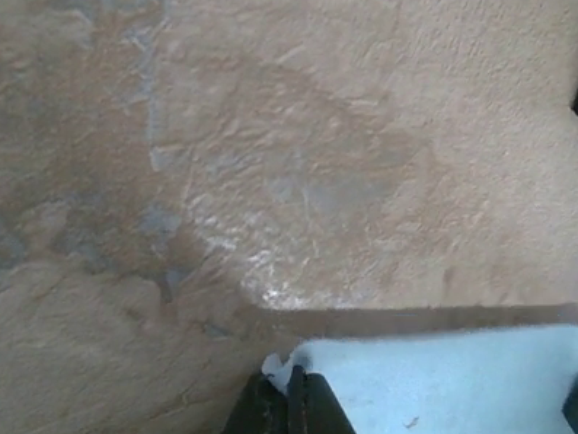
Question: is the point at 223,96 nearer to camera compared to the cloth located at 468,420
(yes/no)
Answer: yes

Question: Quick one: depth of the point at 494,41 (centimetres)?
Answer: around 9.9 cm

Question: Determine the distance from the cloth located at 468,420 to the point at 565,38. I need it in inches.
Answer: around 3.3 in

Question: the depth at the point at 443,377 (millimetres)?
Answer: around 120 mm

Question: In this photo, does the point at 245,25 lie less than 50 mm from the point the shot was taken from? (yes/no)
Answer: no

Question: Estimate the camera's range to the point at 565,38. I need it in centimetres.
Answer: around 10.8 cm

